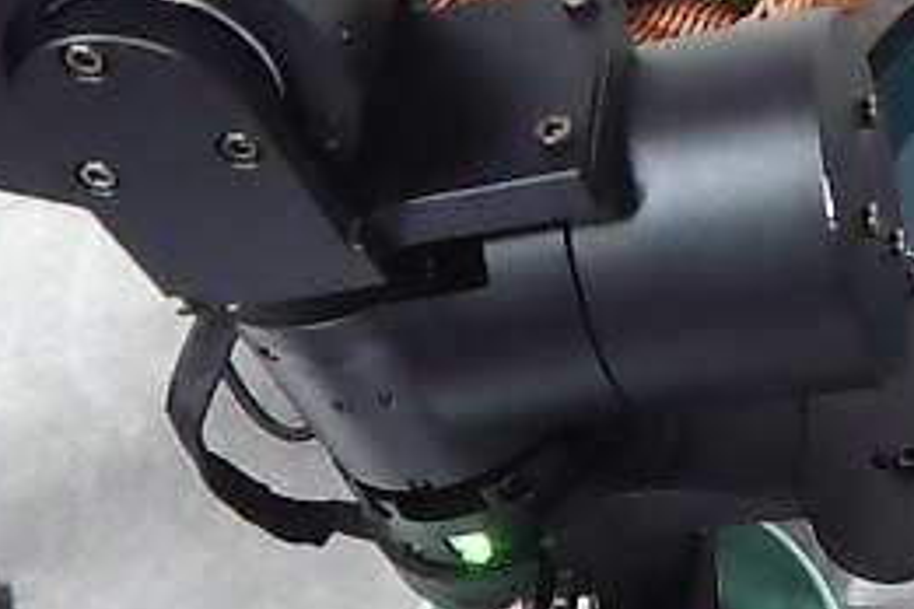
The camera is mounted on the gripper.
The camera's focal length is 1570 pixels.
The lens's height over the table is 40.3 cm.
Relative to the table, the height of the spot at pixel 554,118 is 25.3 cm.
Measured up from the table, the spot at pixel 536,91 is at 25.4 cm.
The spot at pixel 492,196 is 25.2 cm above the table.
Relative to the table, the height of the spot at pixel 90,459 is 0.0 cm.
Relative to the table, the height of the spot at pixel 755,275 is 23.3 cm.
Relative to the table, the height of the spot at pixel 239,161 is 26.9 cm.
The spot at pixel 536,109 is 25.4 cm above the table.
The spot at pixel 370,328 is 22.9 cm above the table.
